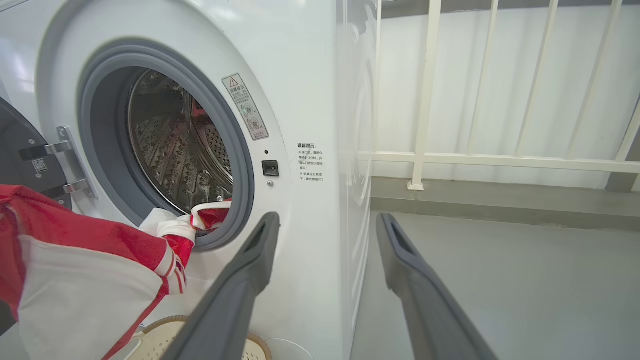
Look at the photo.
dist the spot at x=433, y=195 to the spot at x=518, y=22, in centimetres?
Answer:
73.6
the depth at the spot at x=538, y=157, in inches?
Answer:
40.3
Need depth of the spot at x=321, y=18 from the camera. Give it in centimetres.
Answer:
22.6
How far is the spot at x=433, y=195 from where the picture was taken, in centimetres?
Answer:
115.1
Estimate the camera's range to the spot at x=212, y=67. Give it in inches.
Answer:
11.6
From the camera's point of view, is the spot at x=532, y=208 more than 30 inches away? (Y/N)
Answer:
Y.
